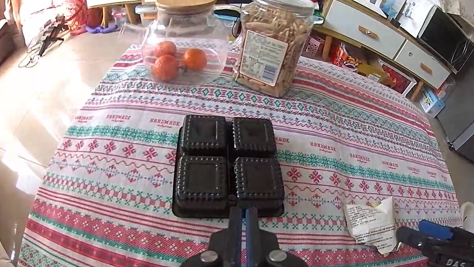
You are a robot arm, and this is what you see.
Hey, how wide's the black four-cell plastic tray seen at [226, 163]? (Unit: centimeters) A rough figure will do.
10 cm wide.

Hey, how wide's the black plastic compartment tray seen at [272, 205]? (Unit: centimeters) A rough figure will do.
10 cm wide.

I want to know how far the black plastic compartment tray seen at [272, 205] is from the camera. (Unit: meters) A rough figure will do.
0.20 m.

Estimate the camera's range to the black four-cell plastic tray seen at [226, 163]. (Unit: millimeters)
Estimated at 205 mm.

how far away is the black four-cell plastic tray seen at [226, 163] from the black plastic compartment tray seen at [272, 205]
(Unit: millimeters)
Approximately 60 mm.

